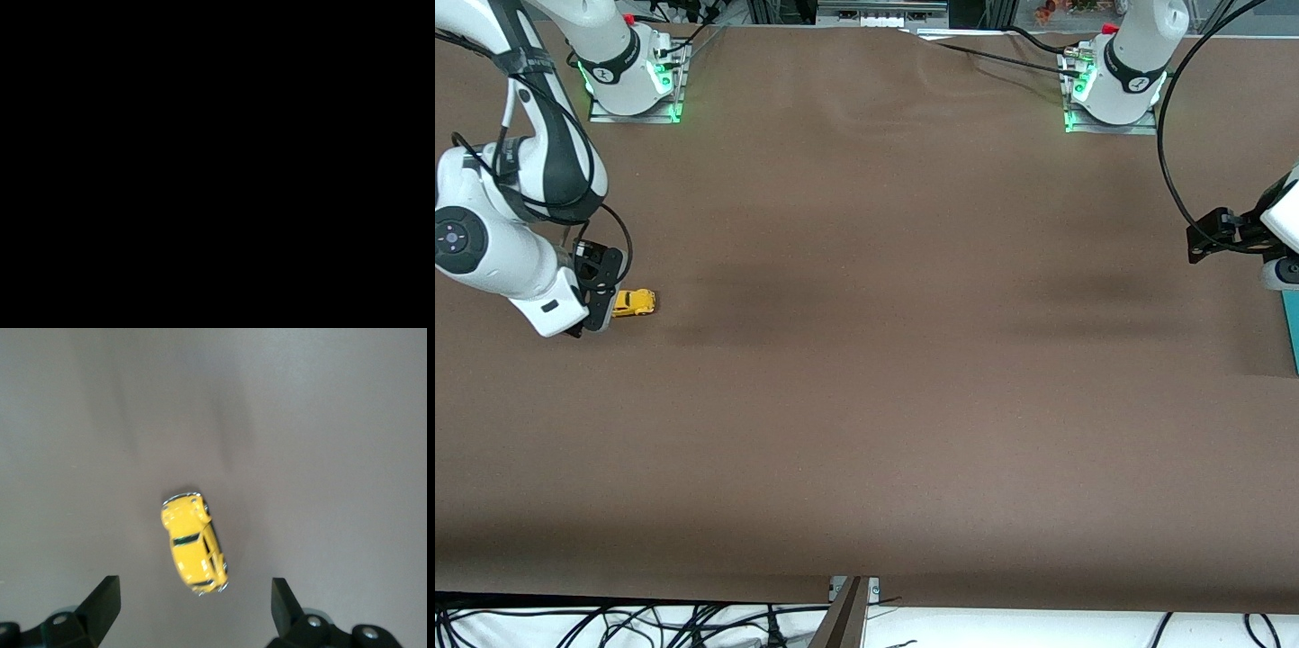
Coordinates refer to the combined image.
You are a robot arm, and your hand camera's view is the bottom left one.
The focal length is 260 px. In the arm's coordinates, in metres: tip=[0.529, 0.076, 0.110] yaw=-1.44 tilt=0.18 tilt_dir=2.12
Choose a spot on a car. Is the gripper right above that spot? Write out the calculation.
Car: at (194, 543)
Where the gripper would land: (221, 524)
Error right in the picture ≈ -0.022 m
Error up in the picture ≈ -0.009 m
Picture right, in the arm's axes = (cos(yaw), sin(yaw)) = (cos(-1.44), sin(-1.44)) = (0.130, -0.991)
Picture up, in the arm's axes = (-sin(yaw), cos(yaw)) = (0.991, 0.130)
Move = error right * picture right + error up * picture up = -0.022 * (0.130, -0.991) + (-0.009) * (0.991, 0.130) = (-0.012, 0.021) m
Goal = tip + move = (0.529, 0.076) + (-0.012, 0.021) = (0.517, 0.097) m
Length of the move = sqrt((-0.012)^2 + 0.021^2) = 0.024 m
Lined up (within 0.02 m)? 0.024 >= 0.02, so no
